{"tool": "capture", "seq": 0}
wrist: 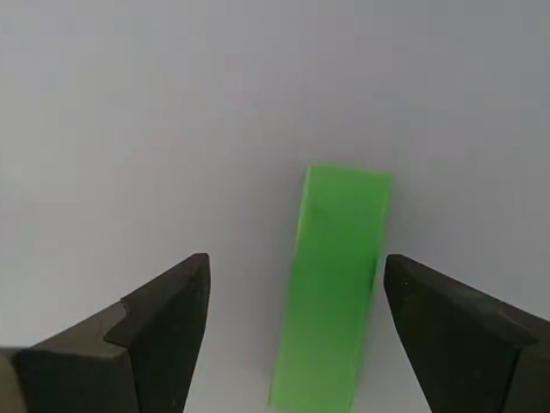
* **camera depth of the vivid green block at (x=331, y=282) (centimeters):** 10.7
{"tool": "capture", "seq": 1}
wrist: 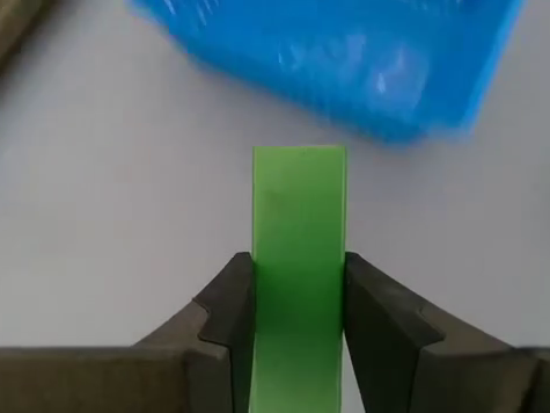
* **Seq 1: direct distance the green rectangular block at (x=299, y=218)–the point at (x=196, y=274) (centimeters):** 10.2
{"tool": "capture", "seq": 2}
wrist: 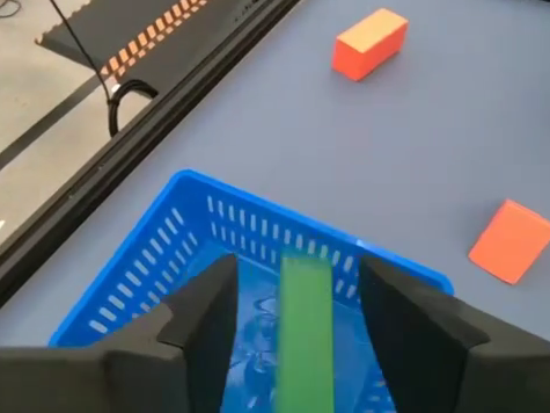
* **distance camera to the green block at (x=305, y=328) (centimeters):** 18.7
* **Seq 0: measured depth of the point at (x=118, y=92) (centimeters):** 12.7
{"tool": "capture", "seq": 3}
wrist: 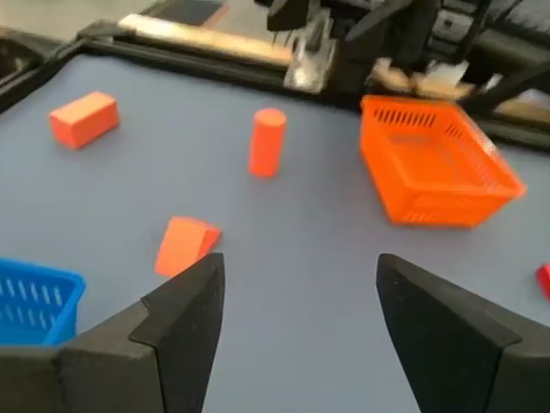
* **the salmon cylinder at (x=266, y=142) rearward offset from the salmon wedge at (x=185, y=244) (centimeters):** 7.1
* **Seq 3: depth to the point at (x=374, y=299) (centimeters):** 29.0
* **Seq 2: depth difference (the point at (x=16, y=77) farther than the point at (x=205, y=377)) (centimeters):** 161.8
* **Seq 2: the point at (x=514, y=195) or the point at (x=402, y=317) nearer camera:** point at (x=402, y=317)
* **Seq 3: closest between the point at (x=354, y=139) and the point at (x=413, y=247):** point at (x=413, y=247)
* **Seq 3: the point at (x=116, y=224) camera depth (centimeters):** 30.6
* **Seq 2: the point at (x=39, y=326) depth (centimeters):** 22.1
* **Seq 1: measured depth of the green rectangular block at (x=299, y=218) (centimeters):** 10.3
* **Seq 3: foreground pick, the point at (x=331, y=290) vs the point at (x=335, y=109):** point at (x=331, y=290)
